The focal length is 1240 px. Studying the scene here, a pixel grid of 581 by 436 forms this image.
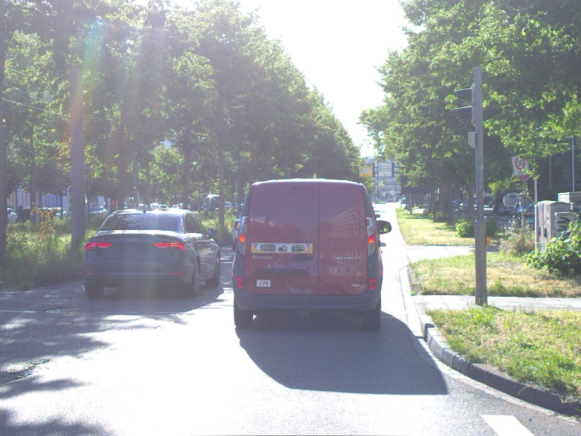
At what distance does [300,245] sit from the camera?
13731mm

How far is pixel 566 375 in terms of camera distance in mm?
9878

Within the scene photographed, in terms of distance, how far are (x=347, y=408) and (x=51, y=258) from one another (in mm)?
15131

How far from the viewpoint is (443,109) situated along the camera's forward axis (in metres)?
49.4

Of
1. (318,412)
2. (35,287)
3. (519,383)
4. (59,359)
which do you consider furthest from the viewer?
(35,287)

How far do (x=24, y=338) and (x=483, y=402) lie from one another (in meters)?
5.73

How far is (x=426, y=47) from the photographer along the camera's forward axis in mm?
61820

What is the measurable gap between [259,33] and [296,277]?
3868cm

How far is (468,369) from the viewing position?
38.2ft

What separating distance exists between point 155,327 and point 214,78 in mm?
20163

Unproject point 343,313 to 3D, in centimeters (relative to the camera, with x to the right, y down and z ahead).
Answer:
(58, 104, 1368)

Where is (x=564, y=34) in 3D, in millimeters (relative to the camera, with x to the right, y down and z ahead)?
(5201, -3463, 23598)

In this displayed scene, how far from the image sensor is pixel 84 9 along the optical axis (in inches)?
874

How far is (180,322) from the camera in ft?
50.0

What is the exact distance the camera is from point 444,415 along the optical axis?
9277mm

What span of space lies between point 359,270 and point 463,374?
2554mm

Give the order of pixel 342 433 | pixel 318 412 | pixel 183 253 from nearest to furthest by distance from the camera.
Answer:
pixel 342 433 → pixel 318 412 → pixel 183 253

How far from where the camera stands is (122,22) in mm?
24790

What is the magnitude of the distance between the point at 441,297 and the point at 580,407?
1030 centimetres

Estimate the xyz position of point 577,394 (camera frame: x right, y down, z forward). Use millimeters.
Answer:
(2212, 1347, 9583)

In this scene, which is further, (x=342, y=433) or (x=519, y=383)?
(x=519, y=383)

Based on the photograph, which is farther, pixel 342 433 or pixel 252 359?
pixel 252 359

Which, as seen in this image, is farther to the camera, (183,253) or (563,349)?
(183,253)
